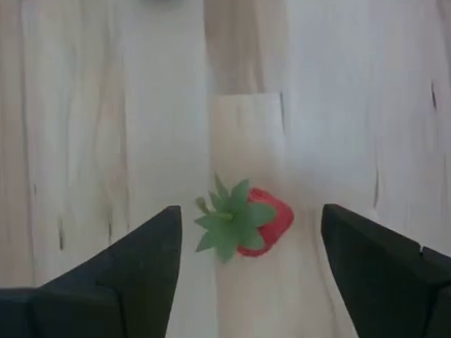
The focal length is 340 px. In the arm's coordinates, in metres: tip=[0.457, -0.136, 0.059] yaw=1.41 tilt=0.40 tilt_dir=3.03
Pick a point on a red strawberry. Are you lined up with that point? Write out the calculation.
Red strawberry: at (245, 221)
Going straight down, the gripper lands at: (244, 201)
Offset right in the picture ≈ 0.000 m
Offset up in the picture ≈ -0.009 m
Picture right, in the arm's axes = (cos(yaw), sin(yaw)) = (cos(1.41), sin(1.41)) = (0.160, 0.987)
Picture up, in the arm's axes = (-sin(yaw), cos(yaw)) = (-0.987, 0.160)
Move = offset right × picture right + offset up × picture up = 0.000 × (0.160, 0.987) + (-0.009) × (-0.987, 0.160) = (0.009, -0.001) m
Goal = tip + move = (0.457, -0.136) + (0.009, -0.001) = (0.466, -0.137) m
Length of the move = √(0.009² + (-0.001)²) = 0.009 m
Lined up (within 0.02 m)? 0.009 < 0.02, so yes
